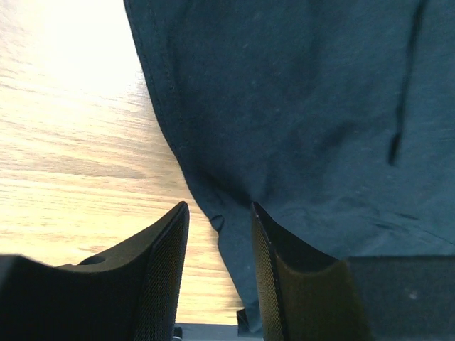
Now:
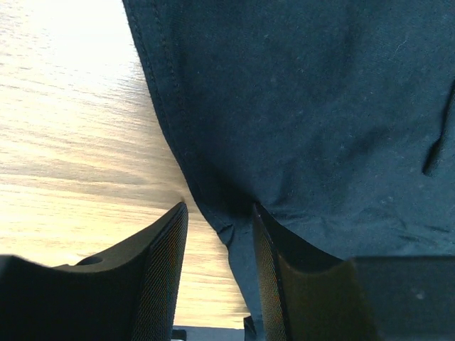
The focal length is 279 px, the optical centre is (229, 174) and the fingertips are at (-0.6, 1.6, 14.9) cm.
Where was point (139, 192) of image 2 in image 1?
[138, 185]
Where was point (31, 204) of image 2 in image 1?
[39, 198]
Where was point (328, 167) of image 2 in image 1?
[306, 159]
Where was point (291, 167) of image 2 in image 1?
[273, 160]
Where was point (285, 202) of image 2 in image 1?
[271, 194]
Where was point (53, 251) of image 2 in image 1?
[57, 246]
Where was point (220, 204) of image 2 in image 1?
[212, 196]
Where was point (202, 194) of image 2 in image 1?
[196, 187]
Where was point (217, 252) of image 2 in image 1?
[209, 244]
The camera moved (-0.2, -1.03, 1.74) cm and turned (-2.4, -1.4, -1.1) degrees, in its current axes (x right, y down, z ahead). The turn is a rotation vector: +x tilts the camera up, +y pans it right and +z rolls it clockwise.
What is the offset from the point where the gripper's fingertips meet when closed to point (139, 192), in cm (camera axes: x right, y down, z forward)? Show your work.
Same point in image 1: (138, 185)
Lens distortion: small
Corrected for the turn = (138, 185) rotated by (2.4, 1.4, 1.1) degrees = (145, 172)
Shift in y = 172 - 192 = -20 px
Pixels from centre = 172 - 174 = -2 px
Depth = (focal length * move down - pixels from centre * move ahead) / shift = (279 * (-1.03) - (-2) * 1.74) / (-20) = (-287.37 - (-3.48)) / (-20) = -283.89 / (-20) = 14.2 cm
Right of the camera = (x - centre x) * depth / focal length = (139 - 229) * 14.2 / 279 = -4.6 cm
Down from the camera = (y - centre y) * depth / focal length = (192 - 174) * 14.2 / 279 = 0.9 cm
Offset = (right, down, depth) - fingertips = (-4.6, 0.9, 14.2) - (-0.6, 1.6, 14.9) = (-4.0, -0.7, -0.7) cm
Would closing now pinch that exact spot? maybe
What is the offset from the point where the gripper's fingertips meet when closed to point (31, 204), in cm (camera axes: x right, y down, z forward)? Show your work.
Same point in image 1: (39, 198)
Lens distortion: small
Corrected for the turn = (39, 198) rotated by (2.4, 1.4, 1.1) degrees = (49, 182)
Shift in y = 182 - 204 = -22 px
Pixels from centre = 182 - 174 = 8 px
Depth = (focal length * move down - pixels from centre * move ahead) / shift = (279 * (-1.03) - 8 * 1.74) / (-22) = (-287.37 - 13.92) / (-22) = -301.29 / (-22) = 13.7 cm
Right of the camera ≈ -9.9 cm
Down from the camera ≈ 1.5 cm
Offset = (right, down, depth) - fingertips = (-9.9, 1.5, 13.7) - (-0.6, 1.6, 14.9) = (-9.3, -0.1, -1.2) cm
Would closing now pinch that exact spot? no
